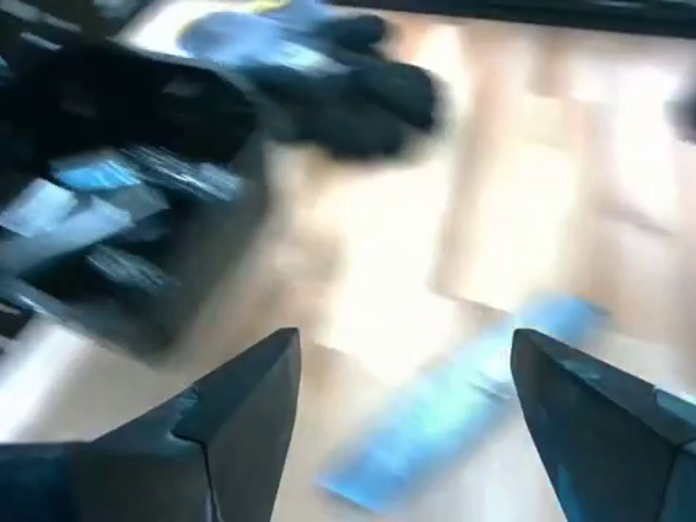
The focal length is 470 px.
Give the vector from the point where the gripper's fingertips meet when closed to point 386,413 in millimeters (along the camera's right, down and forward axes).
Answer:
(4, 51, 108)

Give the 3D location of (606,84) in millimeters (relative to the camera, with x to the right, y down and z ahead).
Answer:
(190, -129, 337)

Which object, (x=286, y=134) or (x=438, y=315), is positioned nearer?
(x=438, y=315)

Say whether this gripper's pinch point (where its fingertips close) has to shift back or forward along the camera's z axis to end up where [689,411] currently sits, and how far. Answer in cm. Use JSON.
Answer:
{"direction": "back", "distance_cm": 4.4}

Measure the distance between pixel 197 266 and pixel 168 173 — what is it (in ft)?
0.137

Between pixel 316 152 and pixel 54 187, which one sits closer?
pixel 54 187

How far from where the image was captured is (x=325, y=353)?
9.36 inches

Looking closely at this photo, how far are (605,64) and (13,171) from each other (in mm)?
382

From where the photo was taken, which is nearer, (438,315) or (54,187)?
(54,187)

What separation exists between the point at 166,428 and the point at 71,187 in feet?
0.468

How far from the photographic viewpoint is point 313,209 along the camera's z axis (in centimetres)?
29.3

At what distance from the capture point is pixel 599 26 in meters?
0.373

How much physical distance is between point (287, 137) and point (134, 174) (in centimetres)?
16.9

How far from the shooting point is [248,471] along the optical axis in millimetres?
73

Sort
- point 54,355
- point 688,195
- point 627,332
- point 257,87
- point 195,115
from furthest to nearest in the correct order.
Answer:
point 257,87, point 688,195, point 54,355, point 627,332, point 195,115

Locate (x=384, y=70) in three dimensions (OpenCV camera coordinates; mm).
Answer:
(26, -132, 324)

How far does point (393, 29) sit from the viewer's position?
39.8 centimetres

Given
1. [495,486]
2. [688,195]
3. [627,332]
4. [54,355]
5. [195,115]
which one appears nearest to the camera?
[195,115]

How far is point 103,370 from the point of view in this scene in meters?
0.244

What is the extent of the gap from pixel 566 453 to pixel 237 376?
0.195 feet

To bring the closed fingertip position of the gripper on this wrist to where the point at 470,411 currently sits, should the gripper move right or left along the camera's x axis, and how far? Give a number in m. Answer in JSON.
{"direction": "right", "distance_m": 0.039}

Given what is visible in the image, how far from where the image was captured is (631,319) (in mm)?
232

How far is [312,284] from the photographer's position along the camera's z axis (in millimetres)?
262

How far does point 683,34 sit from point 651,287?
249 millimetres

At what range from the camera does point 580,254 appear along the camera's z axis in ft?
0.842

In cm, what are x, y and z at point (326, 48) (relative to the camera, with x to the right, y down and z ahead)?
(-1.5, -15.6, 34.7)

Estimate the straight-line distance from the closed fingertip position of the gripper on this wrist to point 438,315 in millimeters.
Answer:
139
